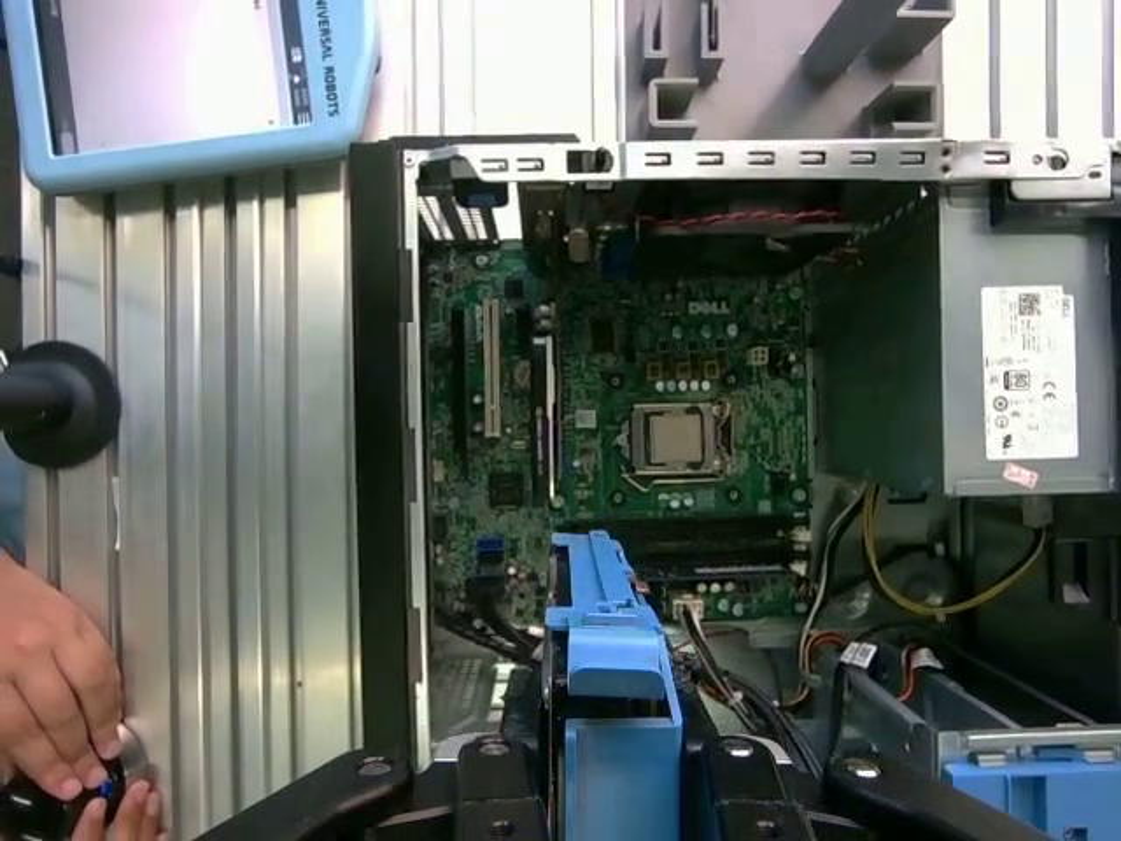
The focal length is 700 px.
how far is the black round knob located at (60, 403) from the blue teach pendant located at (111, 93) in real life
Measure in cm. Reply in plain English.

It's about 19.7 cm.

